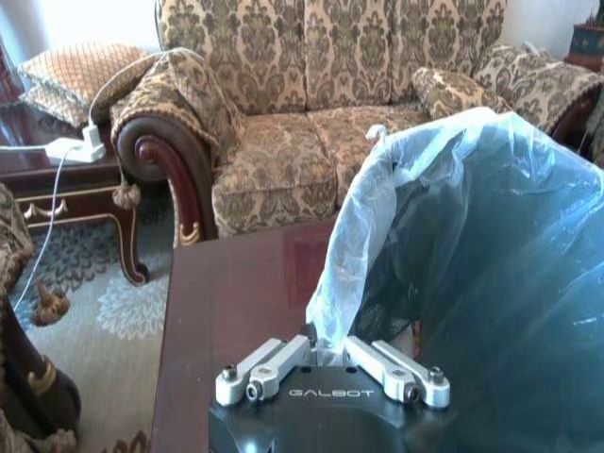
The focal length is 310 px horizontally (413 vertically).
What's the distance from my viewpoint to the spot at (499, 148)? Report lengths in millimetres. Around 259 millimetres
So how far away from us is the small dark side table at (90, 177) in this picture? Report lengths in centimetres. Around 120.2 centimetres
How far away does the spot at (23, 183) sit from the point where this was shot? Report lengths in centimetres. Around 115.0 centimetres
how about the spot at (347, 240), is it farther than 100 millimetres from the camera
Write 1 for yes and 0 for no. 1
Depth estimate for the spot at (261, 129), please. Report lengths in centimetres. Around 153.3 centimetres
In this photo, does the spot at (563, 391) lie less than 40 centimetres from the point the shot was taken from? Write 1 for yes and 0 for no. 1
